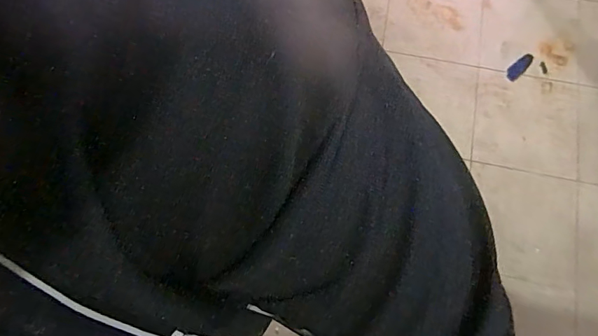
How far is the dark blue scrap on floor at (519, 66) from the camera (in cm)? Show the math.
Edges: (506, 78), (533, 56)
True span ≈ 10.7 cm
Span in pixels = √((533 - 506)² + (78 - 56)²) = 35 px
Focal length ≈ 420 px
Distance = focal length × true span / span in pixels = 420 × 10.7 / 35 = 128.4 cm
